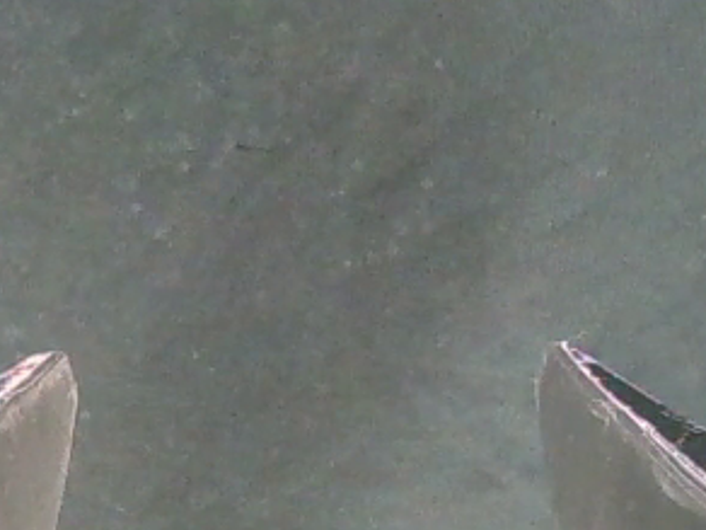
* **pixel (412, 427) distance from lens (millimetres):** 275
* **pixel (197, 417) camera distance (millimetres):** 252
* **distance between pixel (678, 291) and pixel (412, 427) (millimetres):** 92
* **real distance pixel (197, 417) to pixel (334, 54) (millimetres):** 102
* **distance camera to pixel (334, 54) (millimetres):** 236
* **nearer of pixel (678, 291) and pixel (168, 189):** pixel (168, 189)
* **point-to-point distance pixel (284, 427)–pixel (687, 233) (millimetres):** 134
